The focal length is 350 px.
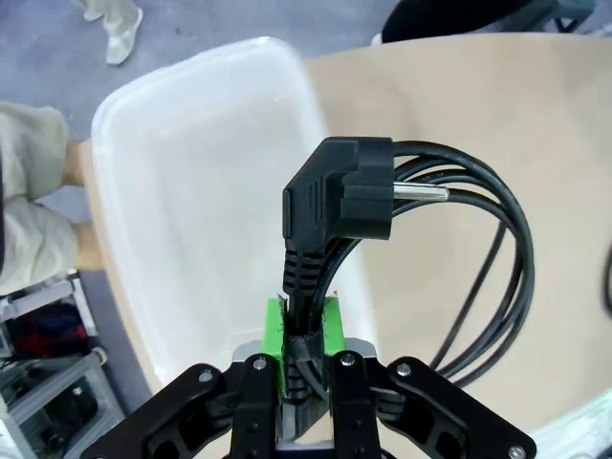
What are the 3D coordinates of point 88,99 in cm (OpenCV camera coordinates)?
(-99.5, -62.2, 129.0)

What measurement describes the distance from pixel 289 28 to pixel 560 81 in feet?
3.66

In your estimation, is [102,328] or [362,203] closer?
[362,203]

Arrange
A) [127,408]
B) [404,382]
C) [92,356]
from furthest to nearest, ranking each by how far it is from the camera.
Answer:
[127,408]
[92,356]
[404,382]

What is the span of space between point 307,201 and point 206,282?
12.53 inches

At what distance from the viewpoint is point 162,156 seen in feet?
1.26

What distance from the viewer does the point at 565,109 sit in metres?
0.36

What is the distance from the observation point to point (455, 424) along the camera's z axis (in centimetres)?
7.9

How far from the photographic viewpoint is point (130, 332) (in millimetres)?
428

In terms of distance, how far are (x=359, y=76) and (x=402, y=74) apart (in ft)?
0.17

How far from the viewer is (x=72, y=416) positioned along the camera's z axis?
118.9cm

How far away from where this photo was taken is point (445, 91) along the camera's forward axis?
37.0 cm

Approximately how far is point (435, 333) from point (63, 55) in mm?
1926

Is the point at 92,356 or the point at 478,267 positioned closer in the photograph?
the point at 478,267

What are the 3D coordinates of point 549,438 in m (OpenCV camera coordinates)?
(0.425, 0.353, 0.417)

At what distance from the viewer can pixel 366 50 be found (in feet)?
1.22

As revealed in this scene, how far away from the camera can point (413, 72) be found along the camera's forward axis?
1.213 feet

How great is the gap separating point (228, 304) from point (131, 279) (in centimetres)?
13.9

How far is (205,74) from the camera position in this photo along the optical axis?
28.9cm

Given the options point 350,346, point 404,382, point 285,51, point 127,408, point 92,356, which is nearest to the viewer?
point 404,382

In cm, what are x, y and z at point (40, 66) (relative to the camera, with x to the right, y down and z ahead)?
(-139.1, -88.8, 127.8)

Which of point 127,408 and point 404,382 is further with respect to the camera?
point 127,408

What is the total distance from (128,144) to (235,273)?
0.19 meters
